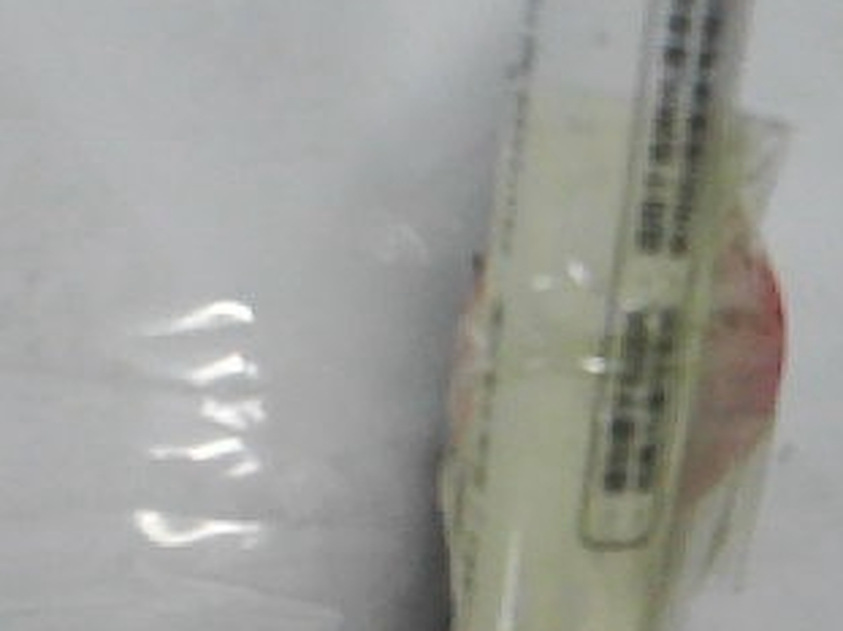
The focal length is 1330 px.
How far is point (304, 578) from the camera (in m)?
0.121
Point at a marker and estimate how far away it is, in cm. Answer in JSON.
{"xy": [576, 524], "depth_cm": 9.0}
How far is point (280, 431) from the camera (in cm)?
11.9
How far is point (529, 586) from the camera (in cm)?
9.2
